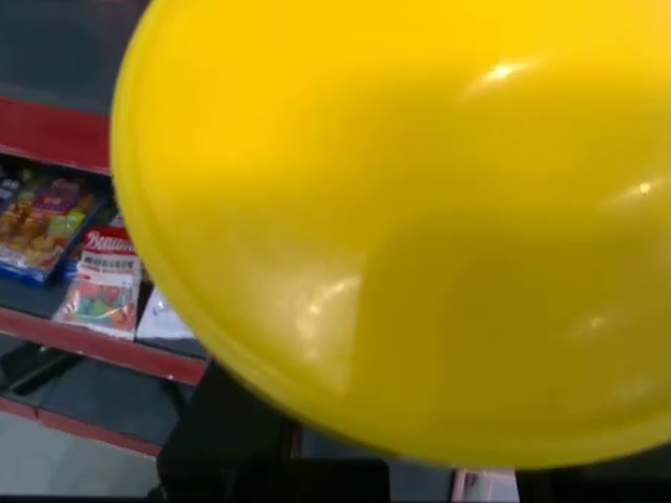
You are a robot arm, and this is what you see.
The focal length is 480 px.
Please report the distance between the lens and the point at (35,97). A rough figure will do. 34 cm
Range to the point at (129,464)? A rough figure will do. 105 cm
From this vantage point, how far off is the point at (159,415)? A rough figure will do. 102 cm
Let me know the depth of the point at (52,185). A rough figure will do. 83 cm
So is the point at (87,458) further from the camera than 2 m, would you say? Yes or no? No
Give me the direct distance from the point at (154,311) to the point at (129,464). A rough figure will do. 55 cm
